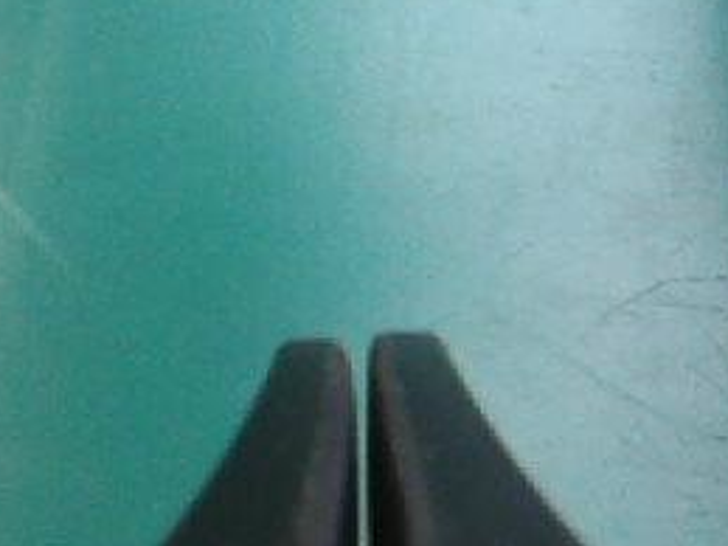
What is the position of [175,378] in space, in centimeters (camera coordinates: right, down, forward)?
(-4.2, 2.3, 31.6)

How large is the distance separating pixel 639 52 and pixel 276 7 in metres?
0.083

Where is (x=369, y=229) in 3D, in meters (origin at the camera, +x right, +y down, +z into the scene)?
(0.001, -0.010, 0.314)

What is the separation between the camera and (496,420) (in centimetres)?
32.2

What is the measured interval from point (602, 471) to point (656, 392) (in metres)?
0.021

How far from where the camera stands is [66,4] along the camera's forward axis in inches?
11.93

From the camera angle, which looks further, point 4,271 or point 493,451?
point 4,271

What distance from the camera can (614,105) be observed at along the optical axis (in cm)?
31.3

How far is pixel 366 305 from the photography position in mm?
316

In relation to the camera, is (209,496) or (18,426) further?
(18,426)

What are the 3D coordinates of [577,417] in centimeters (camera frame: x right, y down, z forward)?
(4.8, 3.2, 32.2)

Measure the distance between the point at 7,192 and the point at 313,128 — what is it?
69 millimetres

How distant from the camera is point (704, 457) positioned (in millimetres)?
325

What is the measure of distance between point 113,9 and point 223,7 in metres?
0.024

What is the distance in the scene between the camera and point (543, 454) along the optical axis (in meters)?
0.323

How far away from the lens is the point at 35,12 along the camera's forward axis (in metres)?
0.303

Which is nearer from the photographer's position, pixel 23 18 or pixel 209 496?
pixel 209 496

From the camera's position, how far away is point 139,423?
0.317 meters

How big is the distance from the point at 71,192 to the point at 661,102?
13.4 cm

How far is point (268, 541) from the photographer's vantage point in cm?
8.7
